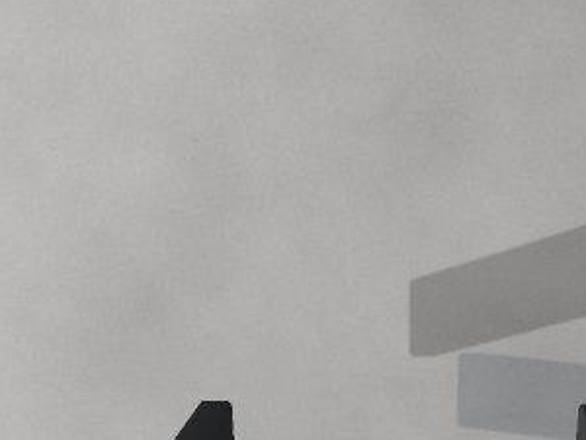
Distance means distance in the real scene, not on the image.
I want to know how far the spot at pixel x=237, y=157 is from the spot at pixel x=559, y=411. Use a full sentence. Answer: From the spot at pixel x=237, y=157 to the spot at pixel x=559, y=411 it is 9.3 cm.
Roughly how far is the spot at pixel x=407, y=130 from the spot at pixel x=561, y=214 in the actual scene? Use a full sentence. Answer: The distance separating the spot at pixel x=407, y=130 and the spot at pixel x=561, y=214 is roughly 3.7 cm.
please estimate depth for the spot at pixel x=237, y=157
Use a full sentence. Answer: The z-distance from the camera to the spot at pixel x=237, y=157 is 11.7 cm.
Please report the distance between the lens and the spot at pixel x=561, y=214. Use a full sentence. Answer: From where the picture was taken, the spot at pixel x=561, y=214 is about 10.5 cm away.
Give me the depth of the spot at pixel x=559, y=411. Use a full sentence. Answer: The z-distance from the camera to the spot at pixel x=559, y=411 is 12.1 cm.
